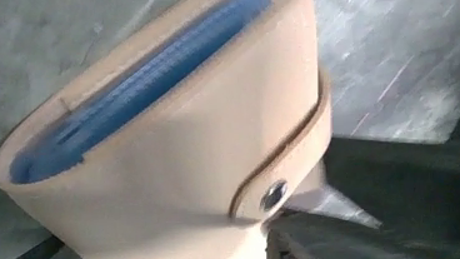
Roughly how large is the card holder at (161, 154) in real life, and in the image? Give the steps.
Physical size ≈ 7.4 cm
Edge pixels: (77, 251), (316, 49)
Size in pixels = √((316 - 77)² + (251 - 49)²) = 313 px
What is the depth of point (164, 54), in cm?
11.3
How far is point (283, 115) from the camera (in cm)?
13.2
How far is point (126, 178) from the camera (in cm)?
11.3
